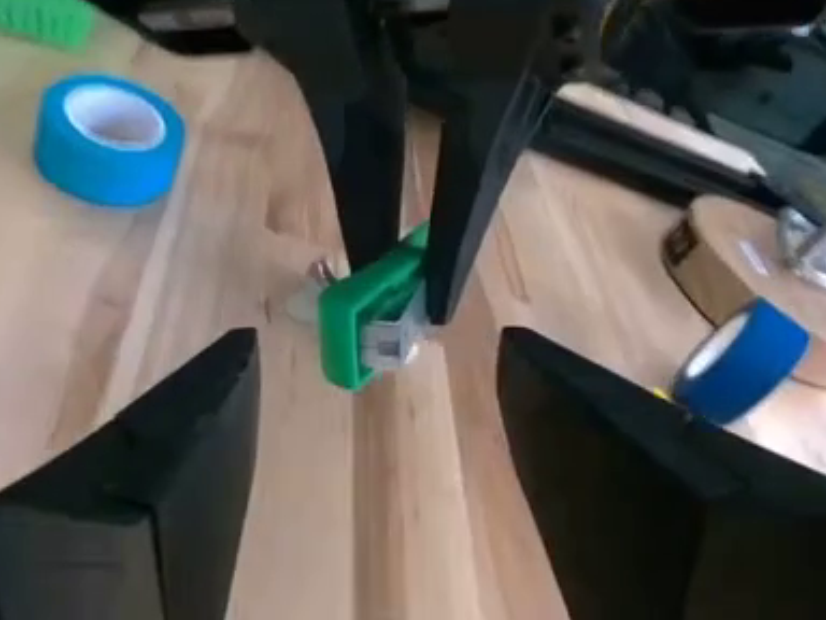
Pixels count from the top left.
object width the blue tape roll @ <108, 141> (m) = 0.057
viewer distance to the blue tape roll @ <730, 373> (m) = 0.311
